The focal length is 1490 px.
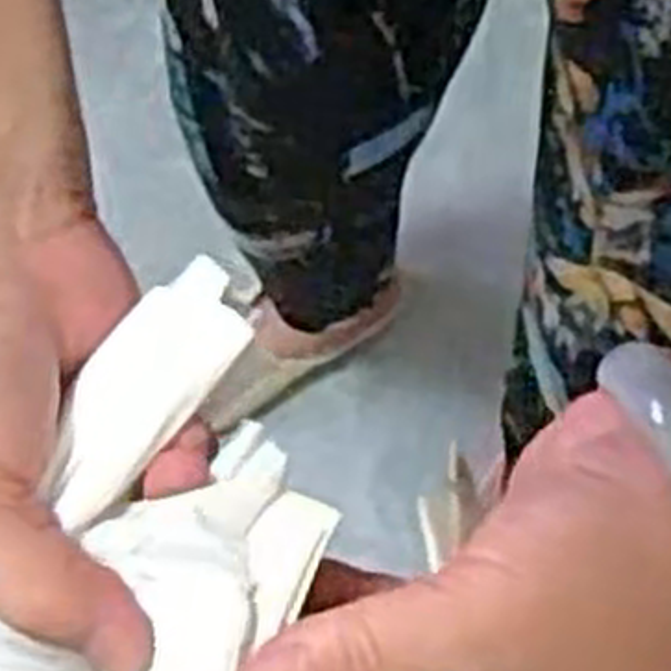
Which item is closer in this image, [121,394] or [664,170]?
[121,394]

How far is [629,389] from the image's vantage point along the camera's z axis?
0.350m

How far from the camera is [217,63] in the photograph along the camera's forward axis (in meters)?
0.714

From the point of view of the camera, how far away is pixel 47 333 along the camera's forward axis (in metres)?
0.350

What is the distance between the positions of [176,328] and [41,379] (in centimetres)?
3.7

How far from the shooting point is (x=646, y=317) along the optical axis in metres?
0.709

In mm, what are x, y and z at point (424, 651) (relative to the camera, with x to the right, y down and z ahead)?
(19, 70, 339)

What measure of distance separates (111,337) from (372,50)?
32.7cm

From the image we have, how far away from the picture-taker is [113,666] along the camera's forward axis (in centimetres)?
34.5

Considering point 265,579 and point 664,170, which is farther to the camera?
point 664,170

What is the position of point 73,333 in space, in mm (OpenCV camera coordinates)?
(-64, 0, 359)

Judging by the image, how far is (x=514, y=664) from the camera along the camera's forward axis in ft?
1.102

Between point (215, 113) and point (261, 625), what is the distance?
1.506ft

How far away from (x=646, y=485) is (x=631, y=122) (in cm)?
23.4

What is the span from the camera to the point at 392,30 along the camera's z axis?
63.6cm

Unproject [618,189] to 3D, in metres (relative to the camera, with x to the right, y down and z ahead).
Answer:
(0.109, -0.057, 0.594)

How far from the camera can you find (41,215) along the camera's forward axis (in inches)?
13.83

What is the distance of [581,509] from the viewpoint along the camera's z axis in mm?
339

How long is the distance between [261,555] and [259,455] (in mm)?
24

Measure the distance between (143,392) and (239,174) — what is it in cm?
47.0
